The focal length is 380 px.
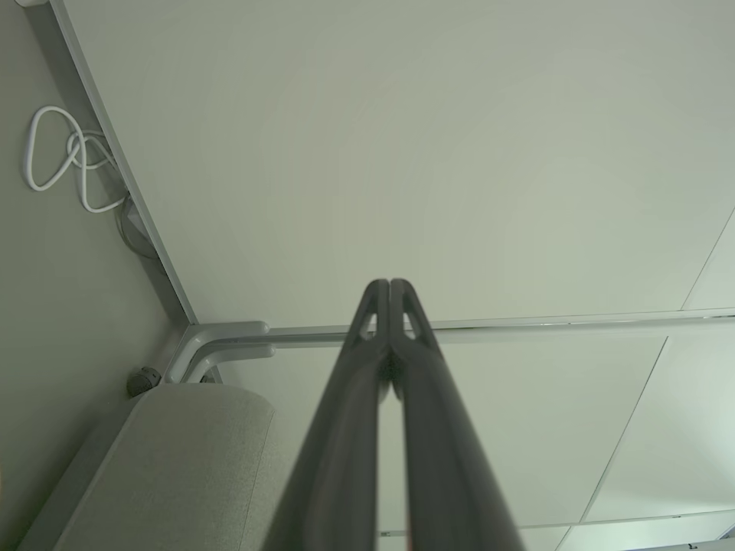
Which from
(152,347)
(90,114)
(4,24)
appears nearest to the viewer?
(4,24)

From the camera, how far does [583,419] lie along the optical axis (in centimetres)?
108.1

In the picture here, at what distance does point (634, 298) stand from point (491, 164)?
503 mm

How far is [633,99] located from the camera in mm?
579

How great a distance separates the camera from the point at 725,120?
58.5 cm

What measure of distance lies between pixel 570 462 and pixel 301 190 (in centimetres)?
124.8

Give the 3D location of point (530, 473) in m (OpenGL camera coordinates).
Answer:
(0.569, -0.690, -1.265)

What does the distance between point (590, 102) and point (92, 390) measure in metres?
1.009

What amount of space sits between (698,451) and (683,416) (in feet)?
0.833

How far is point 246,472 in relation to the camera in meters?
0.558

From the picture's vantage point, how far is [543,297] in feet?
2.737

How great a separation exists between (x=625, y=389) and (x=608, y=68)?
86.3cm

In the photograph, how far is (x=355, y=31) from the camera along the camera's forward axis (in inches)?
21.76

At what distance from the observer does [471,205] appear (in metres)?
0.711

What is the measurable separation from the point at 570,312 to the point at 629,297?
13.9 cm

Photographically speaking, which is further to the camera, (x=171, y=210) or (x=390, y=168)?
(x=171, y=210)

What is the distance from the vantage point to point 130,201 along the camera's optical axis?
803 millimetres

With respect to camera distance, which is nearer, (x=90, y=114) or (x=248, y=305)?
(x=90, y=114)

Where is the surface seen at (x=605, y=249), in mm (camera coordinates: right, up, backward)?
(508, 56, -751)

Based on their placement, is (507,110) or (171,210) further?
(171,210)

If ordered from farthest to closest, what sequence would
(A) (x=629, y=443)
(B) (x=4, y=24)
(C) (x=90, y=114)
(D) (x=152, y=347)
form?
(A) (x=629, y=443) > (D) (x=152, y=347) > (C) (x=90, y=114) > (B) (x=4, y=24)

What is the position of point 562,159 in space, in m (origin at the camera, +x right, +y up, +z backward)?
(0.356, 0.212, -0.646)

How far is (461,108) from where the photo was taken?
607 mm
